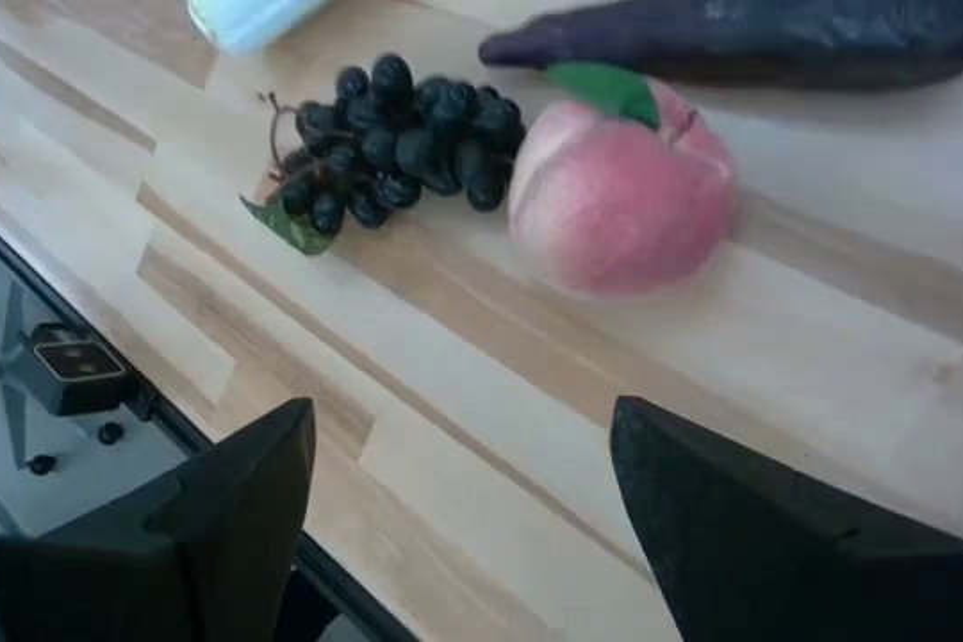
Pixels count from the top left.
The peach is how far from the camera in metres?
I'd estimate 0.183 m.
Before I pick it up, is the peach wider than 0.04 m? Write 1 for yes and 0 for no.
1
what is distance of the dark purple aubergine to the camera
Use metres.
The camera is 0.179 m from the dark purple aubergine.
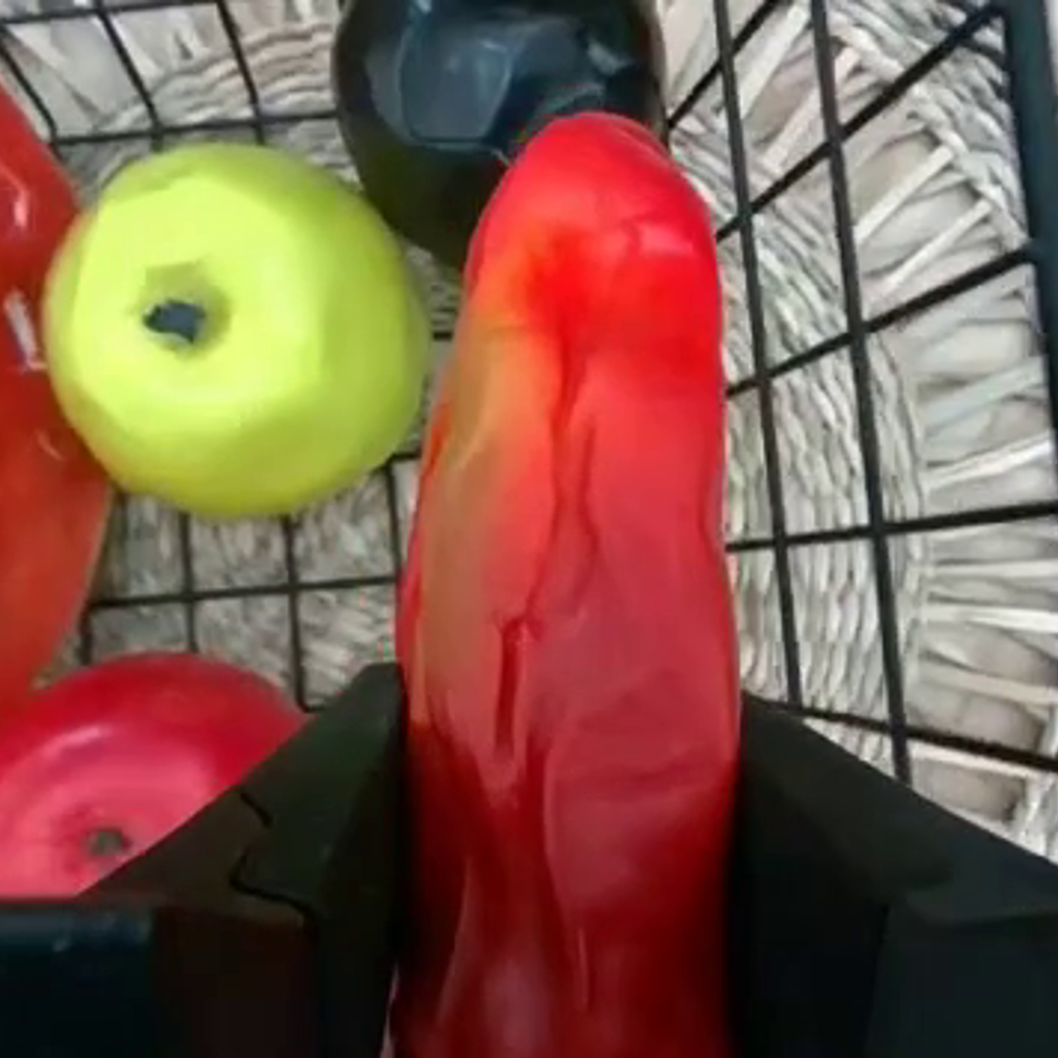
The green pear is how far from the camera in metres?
I'd estimate 0.165 m.
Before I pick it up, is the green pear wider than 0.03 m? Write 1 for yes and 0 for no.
1
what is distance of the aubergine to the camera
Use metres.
The camera is 0.165 m from the aubergine.
